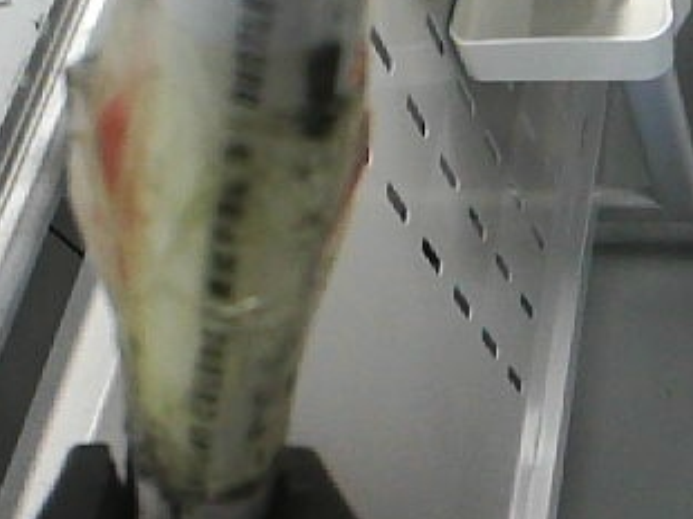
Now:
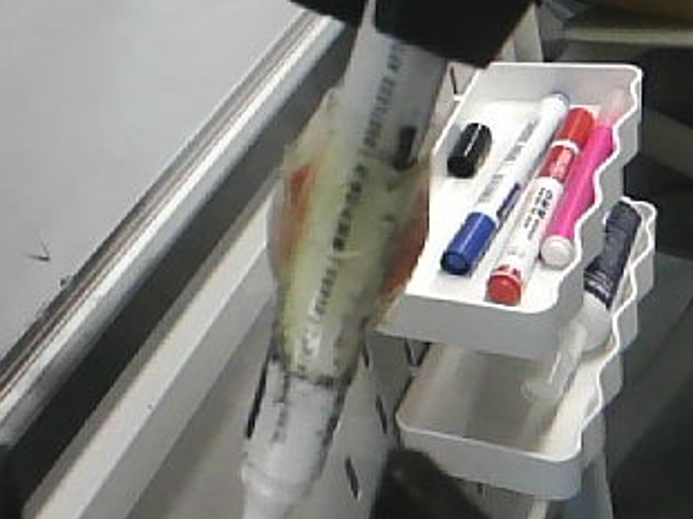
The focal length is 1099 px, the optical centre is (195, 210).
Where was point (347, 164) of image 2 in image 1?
moved
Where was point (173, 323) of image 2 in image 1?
hidden
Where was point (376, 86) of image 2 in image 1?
moved
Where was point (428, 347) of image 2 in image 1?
out of view
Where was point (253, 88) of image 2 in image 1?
out of view
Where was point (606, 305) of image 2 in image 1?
out of view
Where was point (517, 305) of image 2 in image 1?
out of view
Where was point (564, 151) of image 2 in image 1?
out of view
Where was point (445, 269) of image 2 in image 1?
out of view
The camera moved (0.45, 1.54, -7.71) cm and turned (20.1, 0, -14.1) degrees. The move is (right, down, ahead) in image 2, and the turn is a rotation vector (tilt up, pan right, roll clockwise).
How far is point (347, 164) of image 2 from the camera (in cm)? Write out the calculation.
Same point in image 1: it moved, so can't triangulate
Depth by eye ~ 17.3 cm
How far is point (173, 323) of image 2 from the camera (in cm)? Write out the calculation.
Same point in image 1: hidden, so can't triangulate
Depth by eye ~ 36.6 cm
